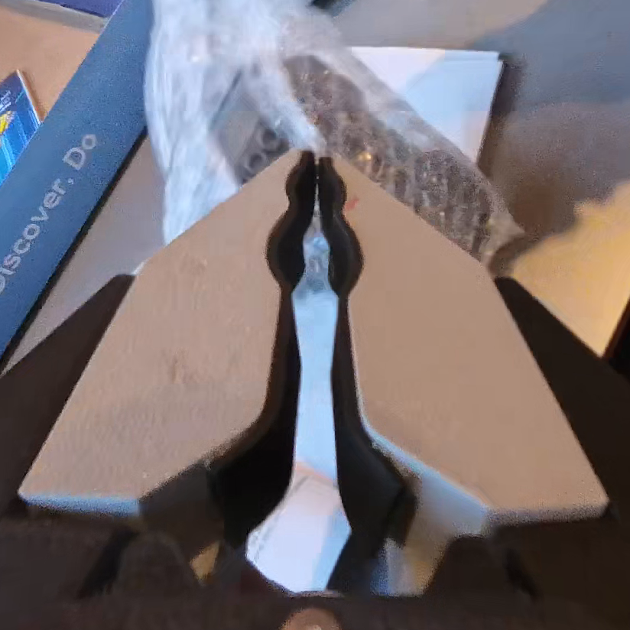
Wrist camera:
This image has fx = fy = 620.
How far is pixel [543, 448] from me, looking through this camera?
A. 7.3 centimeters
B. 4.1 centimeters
A.
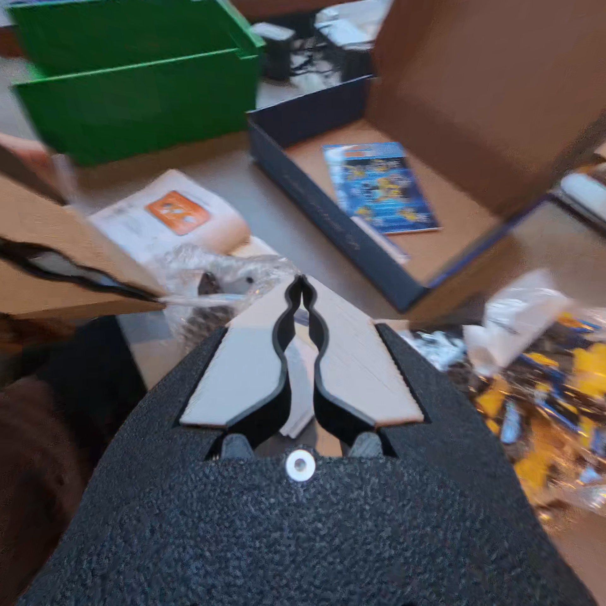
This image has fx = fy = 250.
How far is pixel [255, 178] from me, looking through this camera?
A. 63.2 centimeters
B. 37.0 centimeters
B.
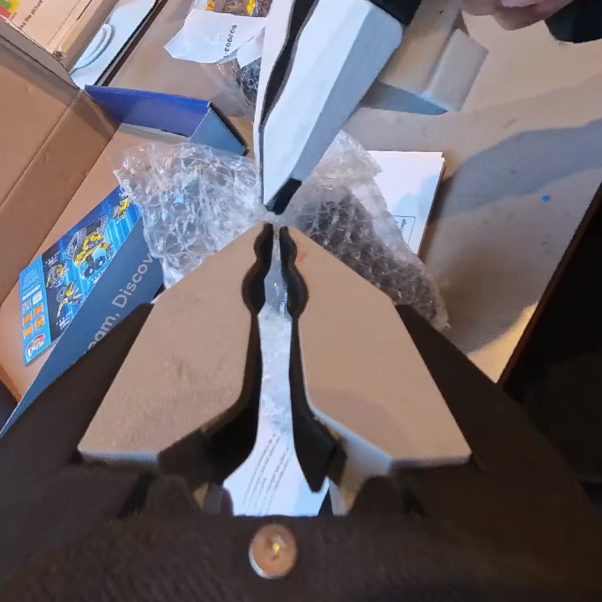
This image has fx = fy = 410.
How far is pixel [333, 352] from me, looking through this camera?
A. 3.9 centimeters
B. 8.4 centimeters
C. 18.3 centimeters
B.
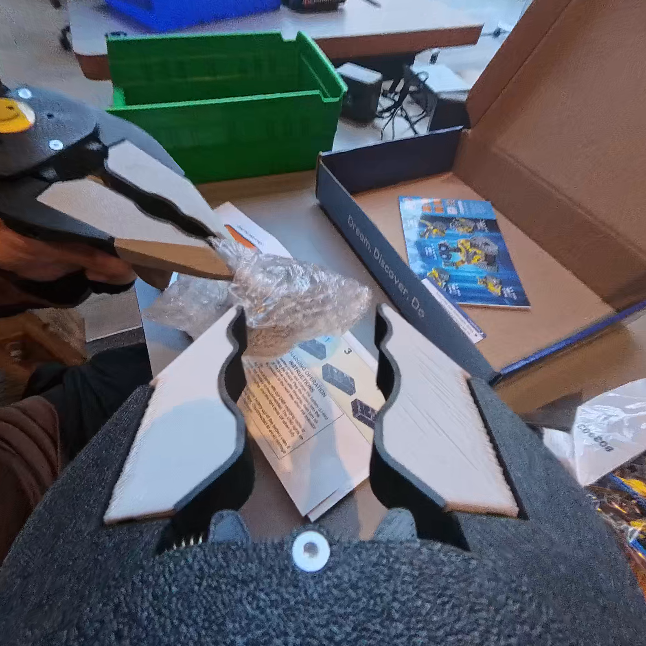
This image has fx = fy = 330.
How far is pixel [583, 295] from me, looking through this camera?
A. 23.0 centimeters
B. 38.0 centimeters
B.
